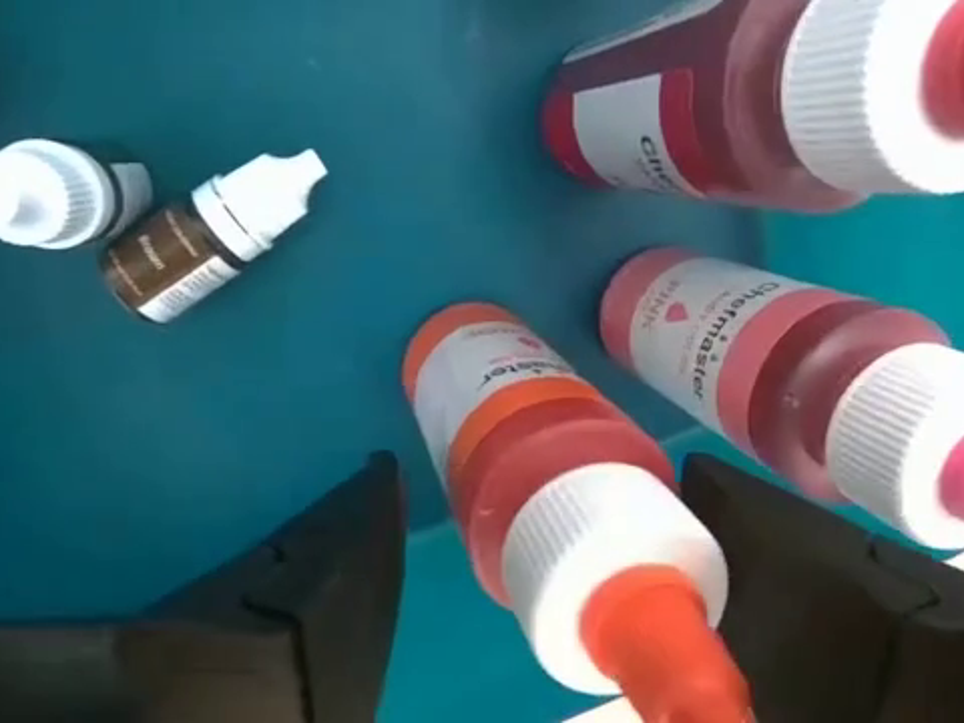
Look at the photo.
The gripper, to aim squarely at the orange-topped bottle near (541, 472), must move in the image up.
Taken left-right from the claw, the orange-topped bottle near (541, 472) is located 0.3 centimetres left.
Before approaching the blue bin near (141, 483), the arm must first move 9.7 centimetres left and 2.9 centimetres down.
